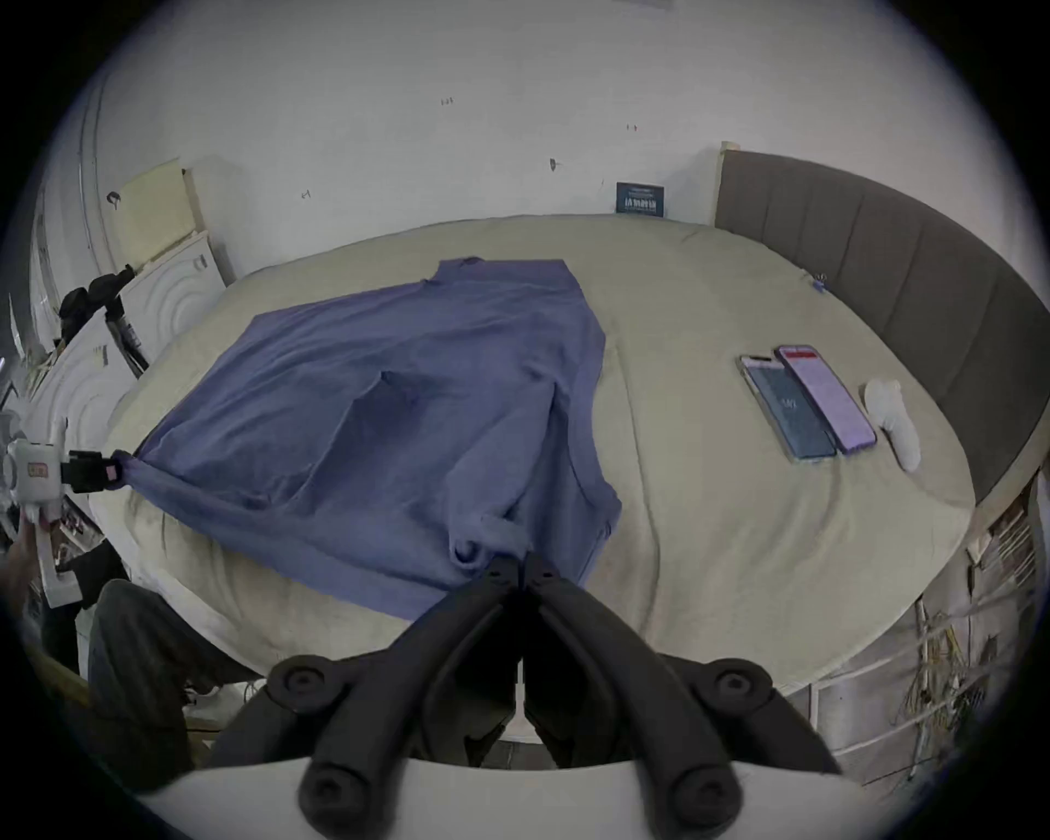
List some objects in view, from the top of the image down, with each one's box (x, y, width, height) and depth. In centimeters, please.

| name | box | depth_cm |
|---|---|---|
| dark blue card | [616, 182, 48, 35] | 87.9 |
| dark gray smartphone | [738, 356, 99, 106] | 28.4 |

